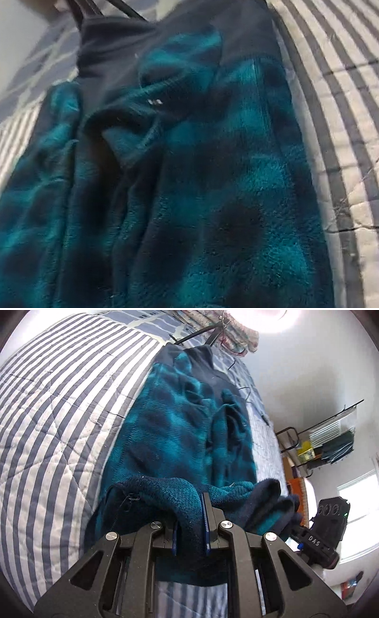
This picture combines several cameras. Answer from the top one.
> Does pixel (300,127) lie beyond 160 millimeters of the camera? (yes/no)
Yes.
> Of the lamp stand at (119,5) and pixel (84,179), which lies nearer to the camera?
Pixel (84,179).
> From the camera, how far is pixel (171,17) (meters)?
Approx. 0.443 meters.
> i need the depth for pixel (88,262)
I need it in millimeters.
Approx. 205 millimeters.
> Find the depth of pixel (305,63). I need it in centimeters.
Approx. 30.1 centimeters.
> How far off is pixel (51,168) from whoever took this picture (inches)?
Approx. 12.0 inches.
